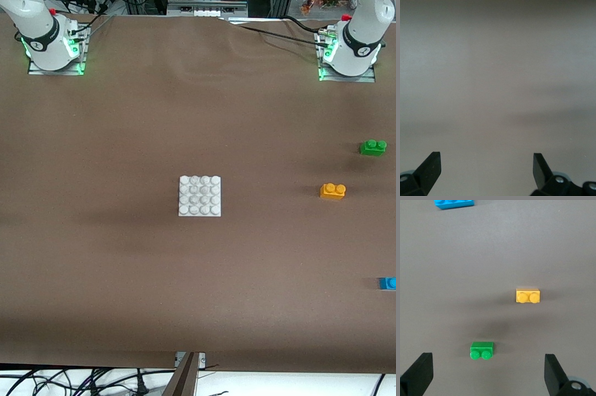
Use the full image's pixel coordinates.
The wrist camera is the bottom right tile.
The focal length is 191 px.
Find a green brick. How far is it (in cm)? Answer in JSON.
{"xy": [483, 350], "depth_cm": 53.3}
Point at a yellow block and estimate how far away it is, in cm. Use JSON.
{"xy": [528, 296], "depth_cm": 50.2}
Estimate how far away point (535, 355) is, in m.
0.574
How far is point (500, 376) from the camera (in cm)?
59.1
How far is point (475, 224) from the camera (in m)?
0.513
